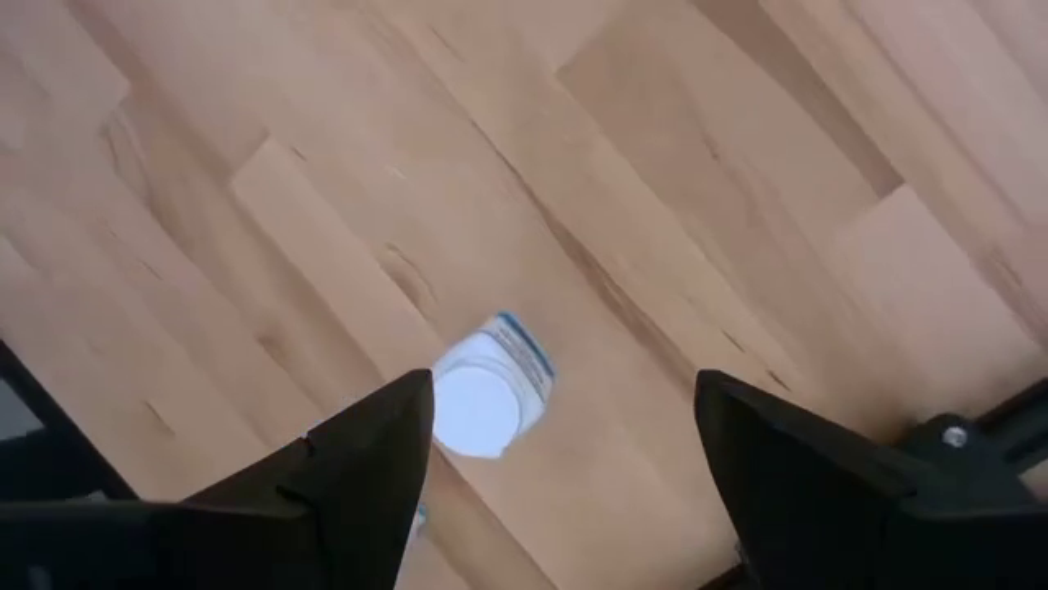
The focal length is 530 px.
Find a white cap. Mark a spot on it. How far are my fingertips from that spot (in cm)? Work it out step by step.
Where the fingertips would meet: at (570, 387), depth ≈ 10.9 cm
White cap: at (478, 403), depth ≈ 21.4 cm
Forward = object depth − fingertip depth = 21.4 − 10.9 = 10.5 cm
Right of the fingertips ≈ -2.6 cm
Down from the fingertips ≈ 2.5 cm
Total distance = √(forward² + right² + down²) = √(10.5² + (-2.6)² + 2.5²) = 11.1 cm
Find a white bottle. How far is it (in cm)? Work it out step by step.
Location: (493, 374)
Edge pixels: (450, 349), (525, 432)
Size in pixels = √((525 − 450)² + (432 − 349)²) = 112 px
Actual size ≈ 4.8 cm
Distance from the camera = focal length × actual size / size in pixels = 530 × 4.8 / 112 = 22.7 cm
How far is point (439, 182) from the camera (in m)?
0.288
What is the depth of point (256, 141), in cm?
30.2
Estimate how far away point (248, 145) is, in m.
0.303
